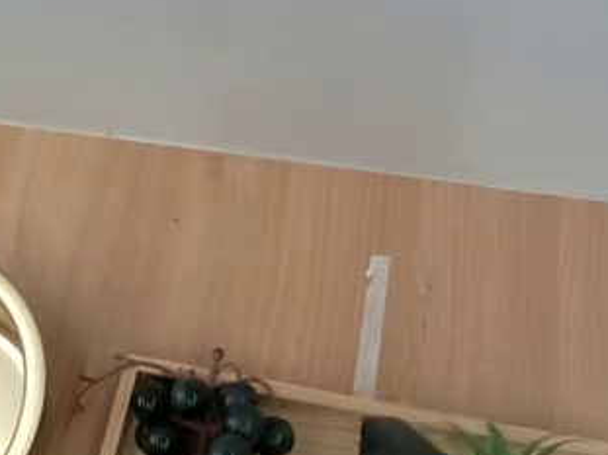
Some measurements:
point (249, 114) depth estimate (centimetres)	46
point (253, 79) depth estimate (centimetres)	42
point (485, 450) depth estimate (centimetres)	36
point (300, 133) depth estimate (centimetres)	47
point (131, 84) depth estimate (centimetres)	45
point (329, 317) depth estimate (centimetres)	45
